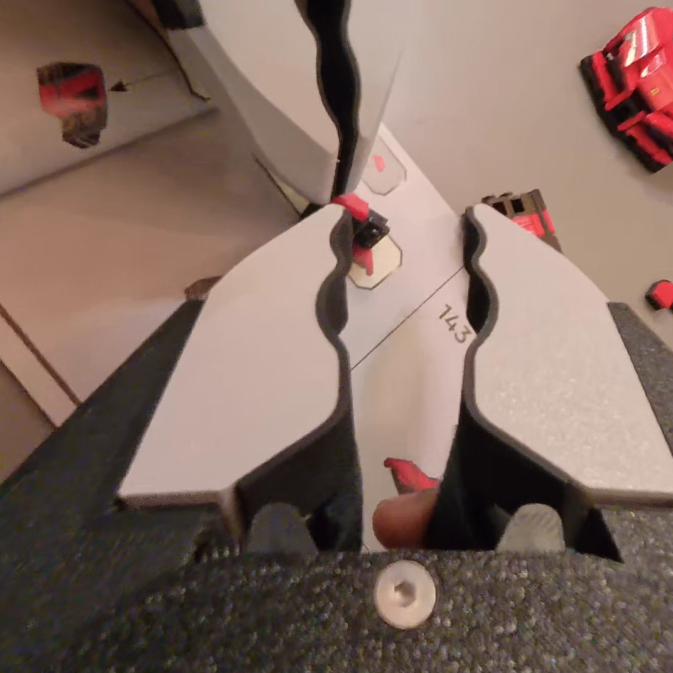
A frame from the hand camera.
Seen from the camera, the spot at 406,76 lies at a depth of 17.6cm.
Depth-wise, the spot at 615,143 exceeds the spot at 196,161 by 5.9cm.
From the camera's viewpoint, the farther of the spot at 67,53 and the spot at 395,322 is the spot at 395,322.
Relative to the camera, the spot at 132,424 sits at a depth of 7.9cm.
